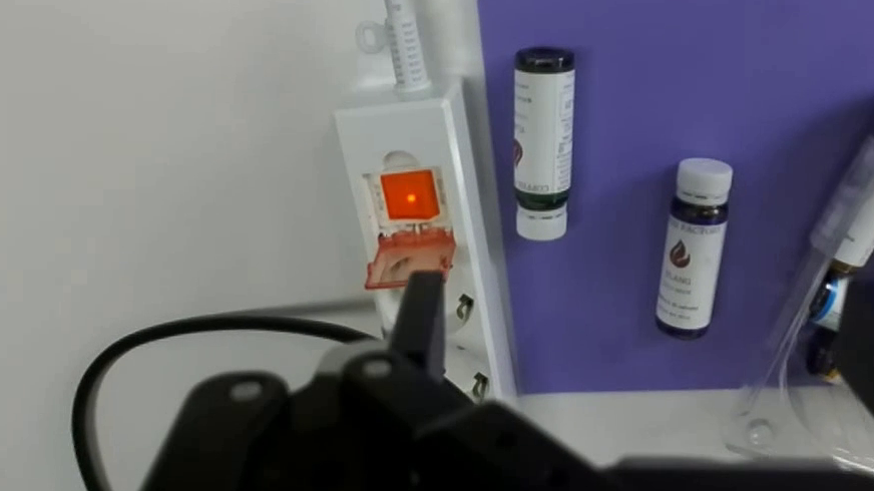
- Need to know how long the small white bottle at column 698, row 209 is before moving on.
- 80 millimeters.
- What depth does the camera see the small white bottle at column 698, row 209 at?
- 303 millimeters.
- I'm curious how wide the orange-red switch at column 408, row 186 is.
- 21 millimeters.
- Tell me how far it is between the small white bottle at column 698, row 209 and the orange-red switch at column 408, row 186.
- 119 millimeters.
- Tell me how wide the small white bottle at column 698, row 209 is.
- 24 millimeters.
